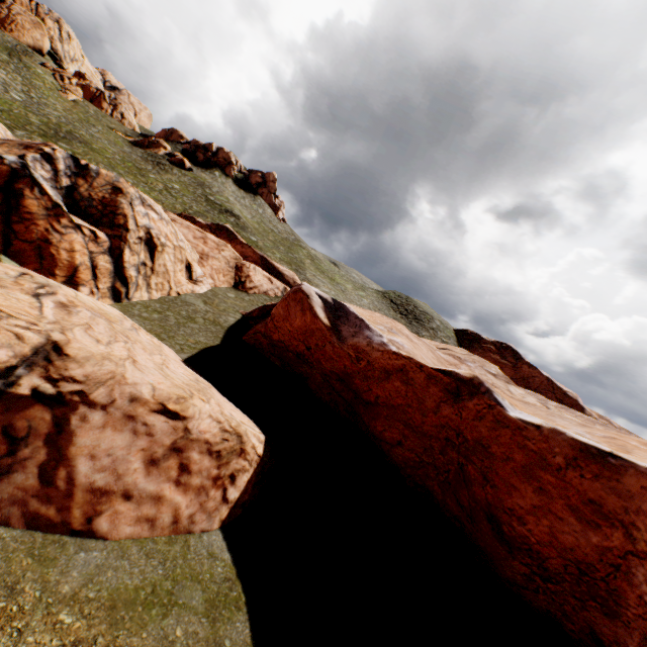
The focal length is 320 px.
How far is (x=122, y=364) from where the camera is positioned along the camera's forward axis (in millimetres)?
10422

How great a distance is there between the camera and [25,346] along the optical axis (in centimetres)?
878

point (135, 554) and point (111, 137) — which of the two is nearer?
point (135, 554)

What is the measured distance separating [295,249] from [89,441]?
175 feet

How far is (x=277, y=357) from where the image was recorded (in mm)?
20859

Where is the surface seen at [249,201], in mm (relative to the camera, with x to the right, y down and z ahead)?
(-15418, -25277, 67125)

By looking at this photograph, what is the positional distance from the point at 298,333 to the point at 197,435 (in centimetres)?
933

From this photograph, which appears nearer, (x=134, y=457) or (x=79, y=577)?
(x=79, y=577)

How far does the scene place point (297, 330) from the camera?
1898cm

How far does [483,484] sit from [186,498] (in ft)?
36.9

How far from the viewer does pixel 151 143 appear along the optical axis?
58594 millimetres

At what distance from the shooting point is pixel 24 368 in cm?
857

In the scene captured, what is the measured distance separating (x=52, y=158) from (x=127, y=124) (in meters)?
63.7

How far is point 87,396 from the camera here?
9.27m

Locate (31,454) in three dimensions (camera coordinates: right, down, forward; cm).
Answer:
(-742, 333, 823)

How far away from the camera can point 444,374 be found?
13844 mm

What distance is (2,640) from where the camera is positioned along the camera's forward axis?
20.2ft

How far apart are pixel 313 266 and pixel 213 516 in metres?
47.6

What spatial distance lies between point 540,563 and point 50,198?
87.2ft

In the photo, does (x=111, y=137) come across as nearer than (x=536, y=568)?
No

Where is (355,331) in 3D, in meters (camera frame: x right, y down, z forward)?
(1.71, 0.41, 17.39)

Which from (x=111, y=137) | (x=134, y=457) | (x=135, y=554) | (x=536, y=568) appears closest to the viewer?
(x=135, y=554)

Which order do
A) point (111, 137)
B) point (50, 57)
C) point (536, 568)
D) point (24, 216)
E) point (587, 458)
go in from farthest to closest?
point (50, 57), point (111, 137), point (24, 216), point (536, 568), point (587, 458)
